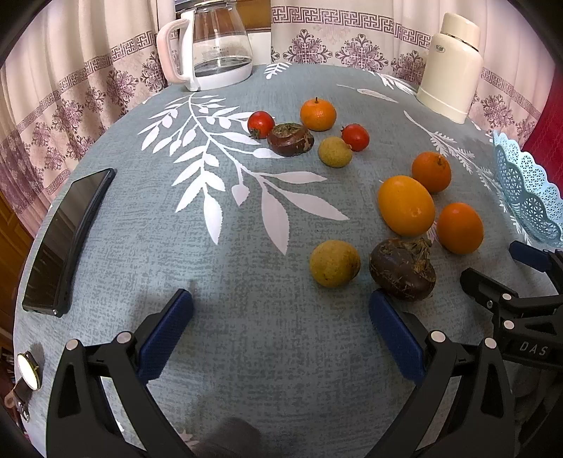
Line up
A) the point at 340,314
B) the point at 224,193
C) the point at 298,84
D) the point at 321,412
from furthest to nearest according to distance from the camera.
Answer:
the point at 298,84 > the point at 224,193 > the point at 340,314 > the point at 321,412

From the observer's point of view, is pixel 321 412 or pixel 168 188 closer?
pixel 321 412

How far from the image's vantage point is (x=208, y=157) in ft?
0.62

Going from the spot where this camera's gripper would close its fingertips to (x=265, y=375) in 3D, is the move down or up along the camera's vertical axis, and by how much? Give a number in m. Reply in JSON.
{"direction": "down", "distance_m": 0.034}

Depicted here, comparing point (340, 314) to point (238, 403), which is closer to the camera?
point (238, 403)

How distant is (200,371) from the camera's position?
0.09 m

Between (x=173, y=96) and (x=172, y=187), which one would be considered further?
(x=173, y=96)

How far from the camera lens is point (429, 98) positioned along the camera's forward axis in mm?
300

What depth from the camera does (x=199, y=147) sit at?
0.652ft

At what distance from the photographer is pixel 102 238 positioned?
13.2 cm

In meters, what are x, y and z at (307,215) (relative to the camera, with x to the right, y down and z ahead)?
(0.019, -0.010, 0.147)

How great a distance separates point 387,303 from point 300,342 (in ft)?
0.15

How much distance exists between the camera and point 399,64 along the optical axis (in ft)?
1.38

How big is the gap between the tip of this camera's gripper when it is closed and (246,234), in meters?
0.04

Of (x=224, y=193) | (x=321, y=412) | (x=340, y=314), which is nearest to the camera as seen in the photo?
(x=321, y=412)

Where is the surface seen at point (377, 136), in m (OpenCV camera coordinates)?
(0.112, -0.107, 0.213)

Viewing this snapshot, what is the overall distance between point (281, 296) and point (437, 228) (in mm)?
122

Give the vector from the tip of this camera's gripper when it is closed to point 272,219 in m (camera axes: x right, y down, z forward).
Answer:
(-0.004, -0.042, 0.013)

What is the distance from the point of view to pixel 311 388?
0.08 m

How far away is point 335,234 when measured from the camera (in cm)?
13.7

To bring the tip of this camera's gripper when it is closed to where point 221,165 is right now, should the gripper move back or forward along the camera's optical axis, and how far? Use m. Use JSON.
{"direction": "forward", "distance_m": 0.049}

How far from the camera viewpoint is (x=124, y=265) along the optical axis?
12.0 centimetres

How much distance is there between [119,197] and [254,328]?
0.552 feet

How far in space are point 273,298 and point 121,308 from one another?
0.317ft

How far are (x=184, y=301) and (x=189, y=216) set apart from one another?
70 mm

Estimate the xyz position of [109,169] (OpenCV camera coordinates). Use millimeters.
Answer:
(-188, -68, 178)

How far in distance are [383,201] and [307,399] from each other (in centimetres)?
12.4
